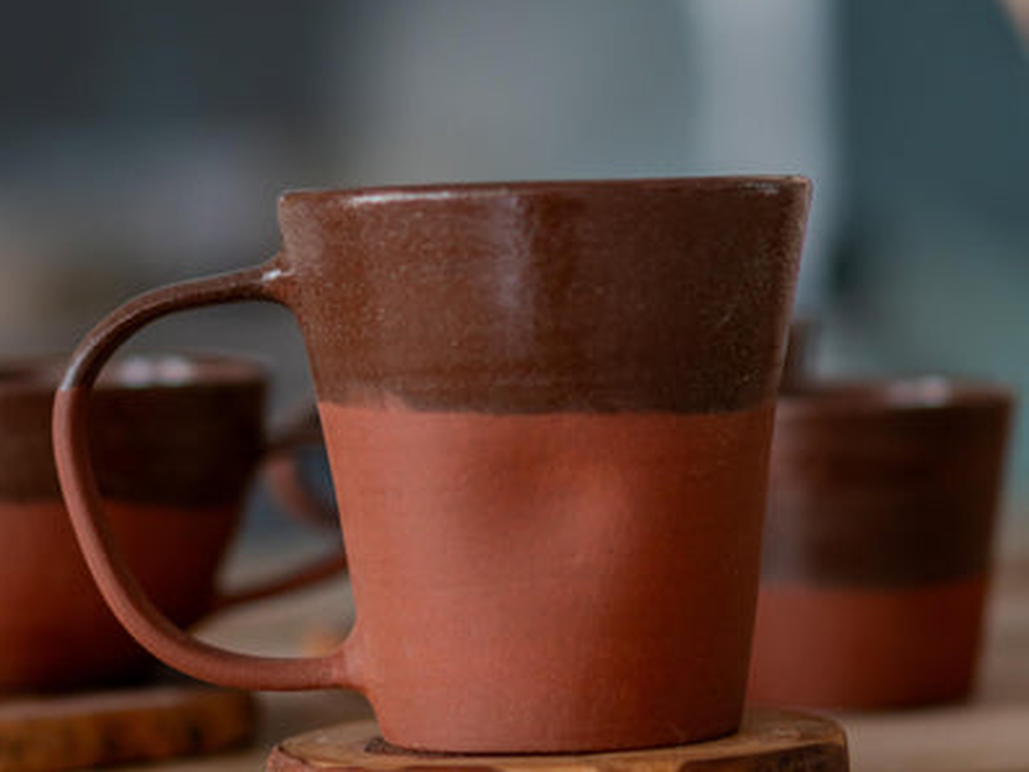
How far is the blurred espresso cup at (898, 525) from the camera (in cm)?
67.6
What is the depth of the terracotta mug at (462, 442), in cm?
48.2
